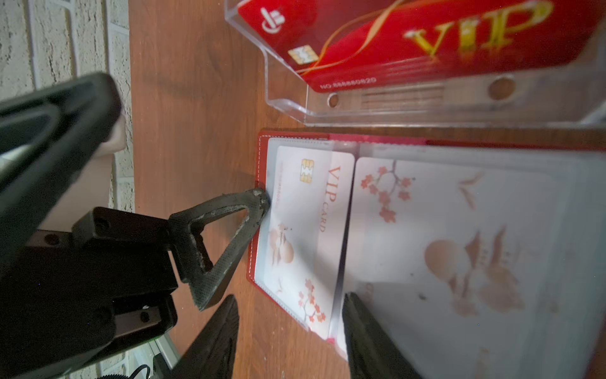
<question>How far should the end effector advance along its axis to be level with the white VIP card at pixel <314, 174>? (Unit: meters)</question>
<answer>Close to 0.039 meters.</answer>
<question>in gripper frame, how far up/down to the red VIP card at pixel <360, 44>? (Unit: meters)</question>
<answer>The up/down offset of the red VIP card at pixel <360, 44> from the tool axis, in the gripper frame, is 0.095 meters up.</answer>
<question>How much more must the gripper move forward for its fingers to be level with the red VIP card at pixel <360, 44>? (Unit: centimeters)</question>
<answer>The red VIP card at pixel <360, 44>: 2.3 centimeters.</answer>
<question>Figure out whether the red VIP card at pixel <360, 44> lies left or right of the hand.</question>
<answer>My answer: right.</answer>
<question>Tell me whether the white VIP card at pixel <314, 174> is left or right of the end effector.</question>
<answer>The white VIP card at pixel <314, 174>? right.</answer>
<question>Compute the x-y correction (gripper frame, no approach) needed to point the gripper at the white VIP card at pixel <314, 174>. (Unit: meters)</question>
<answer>Move 0.014 meters to the right and 0.042 meters up.</answer>
